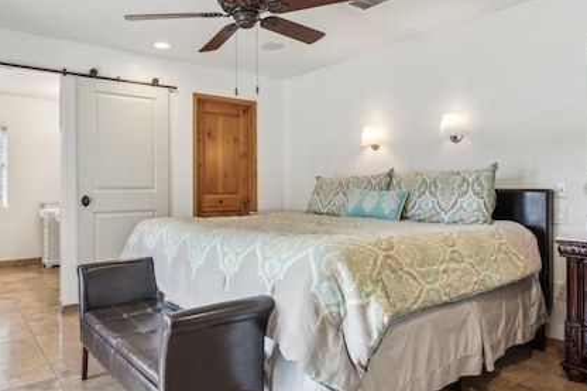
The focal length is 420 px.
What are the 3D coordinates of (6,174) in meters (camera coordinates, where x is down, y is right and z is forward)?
(-0.30, -4.02, 5.60)

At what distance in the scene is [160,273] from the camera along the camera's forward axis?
2.71 m

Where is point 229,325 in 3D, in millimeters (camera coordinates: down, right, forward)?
(509, -257, 1641)

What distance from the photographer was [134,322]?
7.09ft

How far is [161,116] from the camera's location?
4341mm

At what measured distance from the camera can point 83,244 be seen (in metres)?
3.86

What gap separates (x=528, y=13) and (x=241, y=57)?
260cm

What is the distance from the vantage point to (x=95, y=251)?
155 inches

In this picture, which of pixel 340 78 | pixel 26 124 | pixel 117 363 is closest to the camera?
pixel 117 363

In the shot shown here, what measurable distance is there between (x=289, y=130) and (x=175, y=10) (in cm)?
247

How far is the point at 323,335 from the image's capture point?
163 centimetres

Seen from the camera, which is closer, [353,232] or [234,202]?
[353,232]

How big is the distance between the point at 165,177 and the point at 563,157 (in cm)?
353

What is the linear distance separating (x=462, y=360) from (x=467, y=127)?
1977 millimetres

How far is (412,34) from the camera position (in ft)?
12.6

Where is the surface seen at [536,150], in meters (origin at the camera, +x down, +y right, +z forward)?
(-0.34, 1.78, 3.17)

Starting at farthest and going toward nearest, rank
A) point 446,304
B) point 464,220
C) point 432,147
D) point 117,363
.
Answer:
1. point 432,147
2. point 464,220
3. point 446,304
4. point 117,363

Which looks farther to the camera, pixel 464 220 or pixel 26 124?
pixel 26 124

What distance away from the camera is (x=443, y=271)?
7.09 ft

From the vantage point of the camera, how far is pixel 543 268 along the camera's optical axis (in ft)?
9.99

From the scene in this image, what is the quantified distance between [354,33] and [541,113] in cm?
164

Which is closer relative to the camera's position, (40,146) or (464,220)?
(464,220)

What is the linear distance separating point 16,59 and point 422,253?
12.2 feet
